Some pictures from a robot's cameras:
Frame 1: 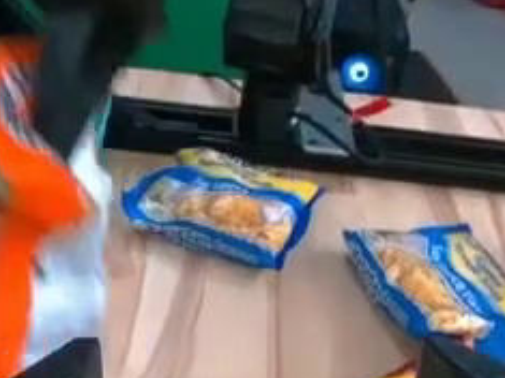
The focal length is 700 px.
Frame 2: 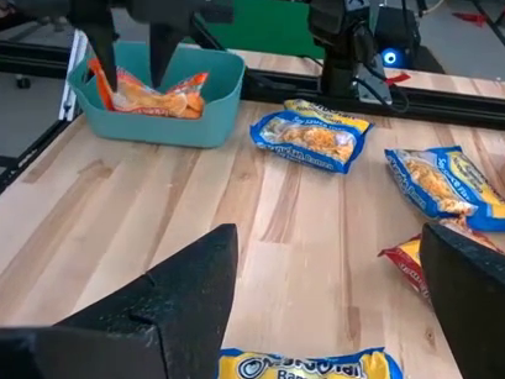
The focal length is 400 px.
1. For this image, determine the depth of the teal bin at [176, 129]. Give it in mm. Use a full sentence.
The distance between the lens and the teal bin at [176, 129] is 514 millimetres.
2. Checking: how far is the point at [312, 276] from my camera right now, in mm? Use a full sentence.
Along the camera's viewing axis, the point at [312, 276] is 382 millimetres out.
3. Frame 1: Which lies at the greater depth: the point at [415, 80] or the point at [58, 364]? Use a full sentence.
When the point at [415, 80] and the point at [58, 364] are compared by camera distance, the farther is the point at [415, 80].
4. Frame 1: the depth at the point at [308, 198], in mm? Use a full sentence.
Relative to the camera, the point at [308, 198] sits at a depth of 584 millimetres.
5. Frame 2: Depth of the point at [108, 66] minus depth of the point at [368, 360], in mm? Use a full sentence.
From the camera, the point at [108, 66] is more distant than the point at [368, 360] by 106 millimetres.
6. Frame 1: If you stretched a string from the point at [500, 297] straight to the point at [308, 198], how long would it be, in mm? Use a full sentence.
The 3D distance between the point at [500, 297] and the point at [308, 198] comes to 167 millimetres.
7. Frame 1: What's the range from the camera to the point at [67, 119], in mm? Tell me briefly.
The point at [67, 119] sits 208 millimetres from the camera.
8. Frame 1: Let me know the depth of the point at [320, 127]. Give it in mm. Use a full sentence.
From where the picture was taken, the point at [320, 127] is about 685 millimetres away.
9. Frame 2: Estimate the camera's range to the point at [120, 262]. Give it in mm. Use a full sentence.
The distance between the lens and the point at [120, 262] is 394 millimetres.
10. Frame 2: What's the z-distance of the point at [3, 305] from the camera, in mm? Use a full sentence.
The z-distance from the camera to the point at [3, 305] is 362 millimetres.
